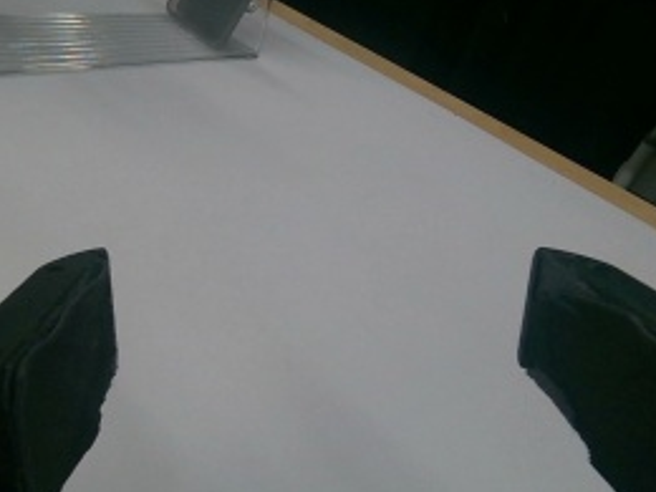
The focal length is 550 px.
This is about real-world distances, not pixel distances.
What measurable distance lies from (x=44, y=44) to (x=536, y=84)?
5.679ft

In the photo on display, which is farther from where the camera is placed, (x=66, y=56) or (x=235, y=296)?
(x=66, y=56)

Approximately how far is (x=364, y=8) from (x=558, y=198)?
51.40 inches

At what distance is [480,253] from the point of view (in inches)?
12.44

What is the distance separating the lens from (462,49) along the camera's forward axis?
1509 mm

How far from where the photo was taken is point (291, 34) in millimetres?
522

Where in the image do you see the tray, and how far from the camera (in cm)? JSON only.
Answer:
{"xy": [64, 29], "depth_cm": 32.4}

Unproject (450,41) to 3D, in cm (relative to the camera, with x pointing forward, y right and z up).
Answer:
(151.3, 32.4, 55.0)

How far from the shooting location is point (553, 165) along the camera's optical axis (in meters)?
0.502

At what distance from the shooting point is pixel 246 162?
317 mm

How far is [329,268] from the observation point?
265 millimetres

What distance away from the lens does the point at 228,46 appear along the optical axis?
425 mm

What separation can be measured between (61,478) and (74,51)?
338 mm

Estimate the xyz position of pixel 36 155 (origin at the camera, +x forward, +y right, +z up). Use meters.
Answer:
(0.263, -0.148, 0.046)

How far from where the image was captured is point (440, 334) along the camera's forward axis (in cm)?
25.3

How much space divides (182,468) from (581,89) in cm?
190.4

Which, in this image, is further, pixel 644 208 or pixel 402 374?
pixel 644 208

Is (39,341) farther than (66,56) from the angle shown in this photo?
No
